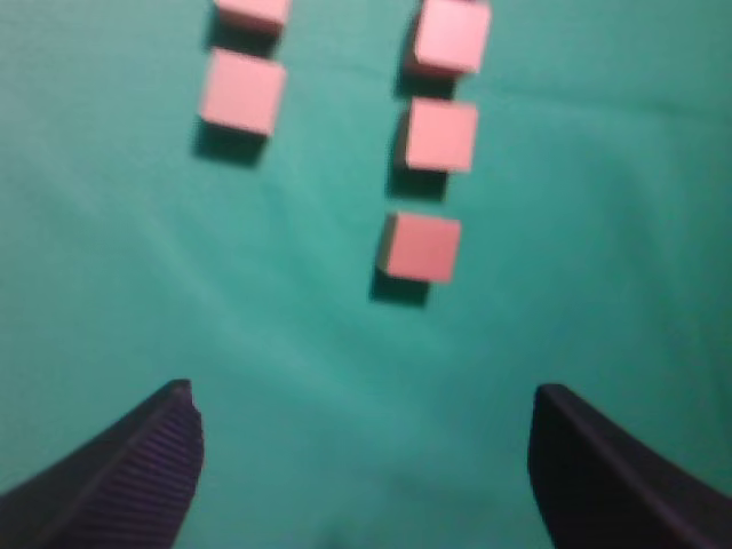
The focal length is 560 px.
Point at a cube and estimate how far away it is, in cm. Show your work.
Position in the image: (418, 251)
Opposite edges: (382, 241), (456, 254)
Span in pixels = √((456 − 382)² + (254 − 241)²) = 75 px
Real span ≈ 3.7 cm
Distance from the camera = focal length × real span ÷ span in pixels = 560 × 3.7 ÷ 75 = 27.6 cm
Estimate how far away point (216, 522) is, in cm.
28.7
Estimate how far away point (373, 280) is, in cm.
28.4
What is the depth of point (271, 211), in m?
0.272
